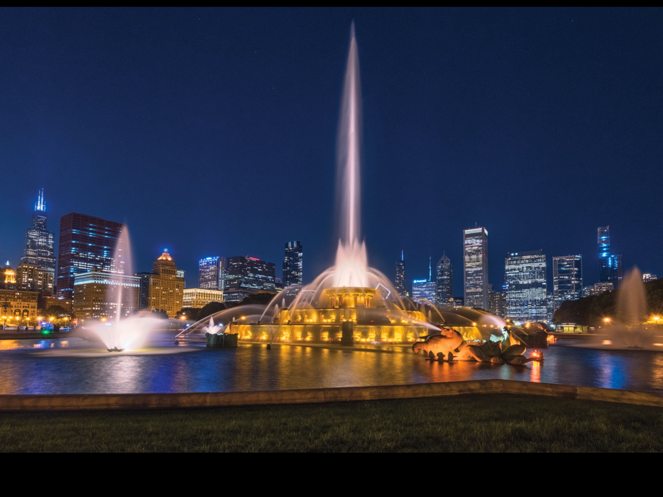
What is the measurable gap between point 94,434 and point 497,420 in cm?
638

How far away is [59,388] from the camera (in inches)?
458

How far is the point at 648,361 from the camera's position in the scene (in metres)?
20.0

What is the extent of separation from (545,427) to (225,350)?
20724mm

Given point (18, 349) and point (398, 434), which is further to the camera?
point (18, 349)

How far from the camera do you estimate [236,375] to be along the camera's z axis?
46.3ft

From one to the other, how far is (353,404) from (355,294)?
30601mm

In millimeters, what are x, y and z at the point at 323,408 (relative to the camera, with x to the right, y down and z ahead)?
(-156, 3058, 8664)

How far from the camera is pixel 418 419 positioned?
7.64m

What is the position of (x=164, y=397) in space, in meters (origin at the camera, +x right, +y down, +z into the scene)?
(-3.30, 2.95, 8.97)

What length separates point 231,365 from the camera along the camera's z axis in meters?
16.8

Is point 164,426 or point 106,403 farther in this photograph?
point 106,403

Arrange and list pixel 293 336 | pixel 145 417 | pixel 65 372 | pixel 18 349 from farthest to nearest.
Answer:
pixel 293 336, pixel 18 349, pixel 65 372, pixel 145 417

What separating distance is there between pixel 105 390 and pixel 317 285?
118ft

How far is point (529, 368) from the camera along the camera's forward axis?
55.9 feet

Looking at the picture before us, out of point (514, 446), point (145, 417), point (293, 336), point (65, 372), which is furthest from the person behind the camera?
point (293, 336)

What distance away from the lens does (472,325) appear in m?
34.7

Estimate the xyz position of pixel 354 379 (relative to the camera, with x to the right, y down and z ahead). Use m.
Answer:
(0.65, 3.75, 12.98)

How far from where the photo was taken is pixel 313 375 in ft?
45.6

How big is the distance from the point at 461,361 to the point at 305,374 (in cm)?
802

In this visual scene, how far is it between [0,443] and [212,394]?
142 inches

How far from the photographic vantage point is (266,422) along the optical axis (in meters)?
7.40
